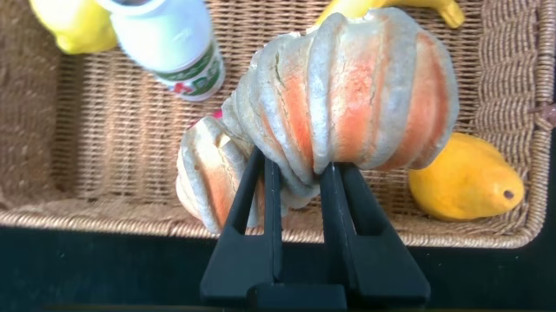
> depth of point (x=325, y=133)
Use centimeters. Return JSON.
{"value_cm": 8.9}
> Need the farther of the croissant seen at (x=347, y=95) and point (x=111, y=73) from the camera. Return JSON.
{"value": "point (x=111, y=73)"}
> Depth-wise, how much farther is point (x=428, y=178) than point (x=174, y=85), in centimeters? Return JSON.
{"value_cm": 3.2}
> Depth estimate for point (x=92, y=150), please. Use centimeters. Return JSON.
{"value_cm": 24.7}
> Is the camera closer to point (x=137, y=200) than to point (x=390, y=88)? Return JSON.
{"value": false}
